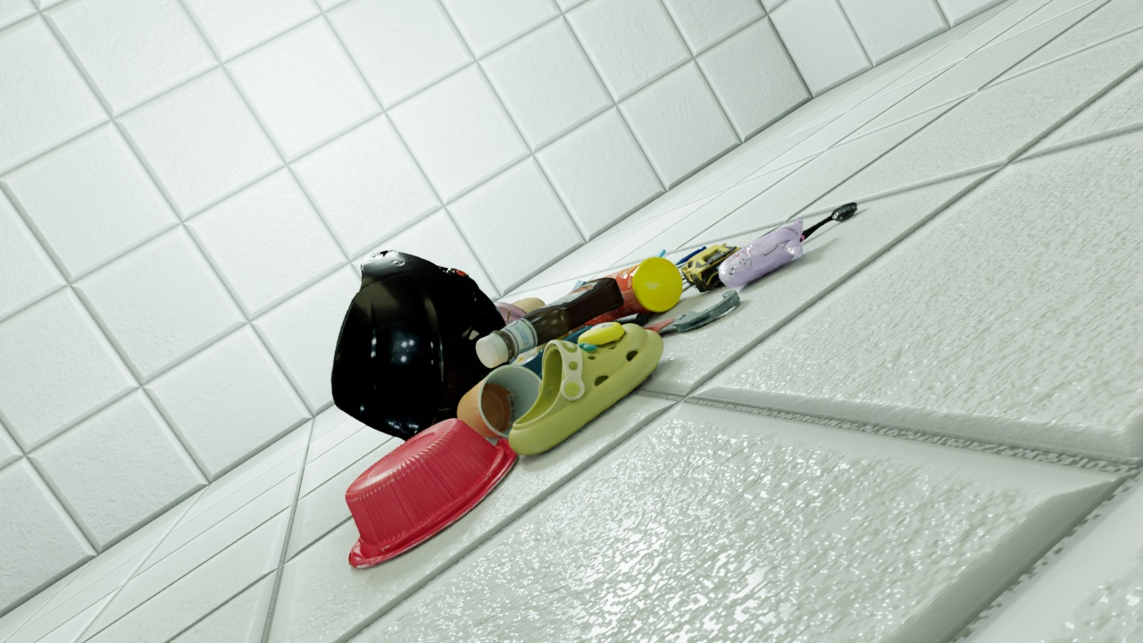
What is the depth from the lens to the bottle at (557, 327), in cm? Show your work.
Edges: (478, 358), (619, 288)
Actual size across the view ≈ 18.7 cm
Size in pixels = √((619 − 478)² + (358 − 288)²) = 157 px
Focal length ≈ 820 px
Depth = focal length × actual size / size in pixels = 820 × 18.7 / 157 = 97.7 cm
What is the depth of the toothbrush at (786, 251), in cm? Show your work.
Edges: (719, 279), (856, 207)
Actual size across the view ≈ 18.4 cm
Size in pixels = √((856 − 719)² + (279 − 207)²) = 155 px
Depth = focal length × actual size / size in pixels = 820 × 18.4 / 155 = 97.3 cm
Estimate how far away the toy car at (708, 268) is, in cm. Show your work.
Edges: (682, 277), (738, 247)
Actual size across the view ≈ 8.2 cm
Size in pixels = √((738 − 682)² + (277 − 247)²) = 64 px
Depth = focal length × actual size / size in pixels = 820 × 8.2 / 64 = 105.1 cm
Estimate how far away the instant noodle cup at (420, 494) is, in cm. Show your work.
Edges: (348, 563), (512, 449)
Actual size across the view ≈ 19.7 cm
Size in pixels = √((512 − 348)² + (563 − 449)²) = 200 px
Depth = focal length × actual size / size in pixels = 820 × 19.7 / 200 = 80.8 cm
